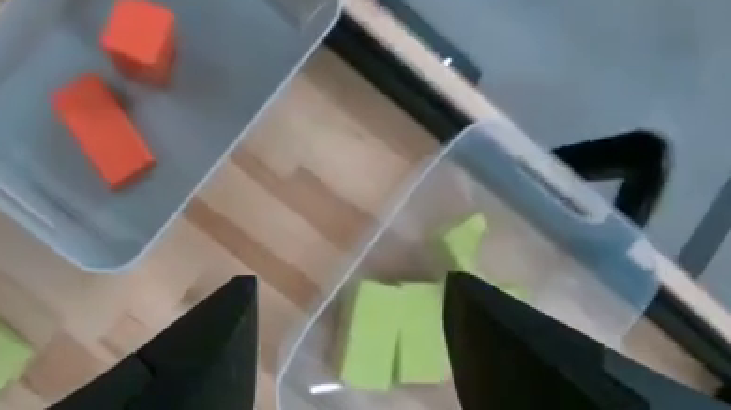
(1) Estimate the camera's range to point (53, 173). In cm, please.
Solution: It's roughly 35.3 centimetres from the lens.
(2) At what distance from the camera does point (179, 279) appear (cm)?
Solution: Depth: 36.8 centimetres.
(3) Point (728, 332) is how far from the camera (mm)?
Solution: The depth is 448 millimetres.
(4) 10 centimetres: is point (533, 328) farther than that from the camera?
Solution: Nope.
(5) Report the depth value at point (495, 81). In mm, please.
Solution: It's about 1388 millimetres away.
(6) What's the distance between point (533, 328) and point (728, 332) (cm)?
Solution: roughly 43.4 centimetres
